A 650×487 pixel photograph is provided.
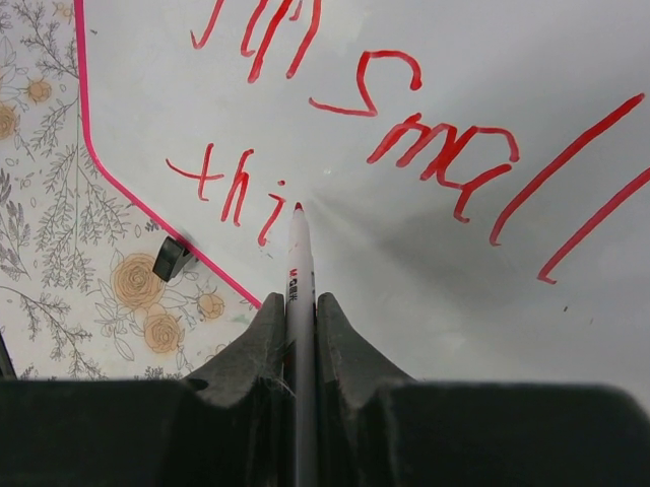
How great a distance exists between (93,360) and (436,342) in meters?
0.239

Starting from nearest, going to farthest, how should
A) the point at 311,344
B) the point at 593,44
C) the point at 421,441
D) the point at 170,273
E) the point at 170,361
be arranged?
the point at 421,441 → the point at 311,344 → the point at 593,44 → the point at 170,273 → the point at 170,361

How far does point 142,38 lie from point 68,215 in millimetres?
170

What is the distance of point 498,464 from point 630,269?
0.141 m

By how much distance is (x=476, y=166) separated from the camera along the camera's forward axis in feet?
0.499

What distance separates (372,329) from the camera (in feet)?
0.730

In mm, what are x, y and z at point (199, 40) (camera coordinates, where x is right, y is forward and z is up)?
(-55, 188, 88)

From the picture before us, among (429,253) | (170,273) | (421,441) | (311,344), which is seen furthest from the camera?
(170,273)

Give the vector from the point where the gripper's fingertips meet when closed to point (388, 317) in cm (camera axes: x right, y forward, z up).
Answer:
(3.8, 6.3, -1.5)

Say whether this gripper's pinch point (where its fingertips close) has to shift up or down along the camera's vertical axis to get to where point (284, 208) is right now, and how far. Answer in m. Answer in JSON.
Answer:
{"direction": "up", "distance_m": 0.037}

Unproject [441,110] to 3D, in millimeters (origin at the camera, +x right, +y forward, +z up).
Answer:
(39, 149, 45)

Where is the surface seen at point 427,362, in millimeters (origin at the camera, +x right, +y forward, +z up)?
(49, 213, -57)

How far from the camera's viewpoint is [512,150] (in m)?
0.143

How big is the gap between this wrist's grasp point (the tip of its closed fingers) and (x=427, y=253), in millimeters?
61

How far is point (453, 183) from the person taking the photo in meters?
0.160

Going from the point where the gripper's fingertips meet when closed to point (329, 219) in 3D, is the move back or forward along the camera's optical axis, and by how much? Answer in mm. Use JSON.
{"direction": "forward", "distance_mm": 51}

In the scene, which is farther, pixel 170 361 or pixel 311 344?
pixel 170 361

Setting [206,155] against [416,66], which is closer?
[416,66]

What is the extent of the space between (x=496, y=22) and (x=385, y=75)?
0.038 meters

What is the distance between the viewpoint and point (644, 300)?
14.5 centimetres

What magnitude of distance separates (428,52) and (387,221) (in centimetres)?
6.7

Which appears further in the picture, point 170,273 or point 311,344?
point 170,273

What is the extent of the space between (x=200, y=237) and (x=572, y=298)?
0.197 meters

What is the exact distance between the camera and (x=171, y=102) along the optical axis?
0.217 metres

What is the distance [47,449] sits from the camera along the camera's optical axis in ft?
0.096

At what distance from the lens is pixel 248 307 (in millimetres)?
295

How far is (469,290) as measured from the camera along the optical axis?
0.178 metres
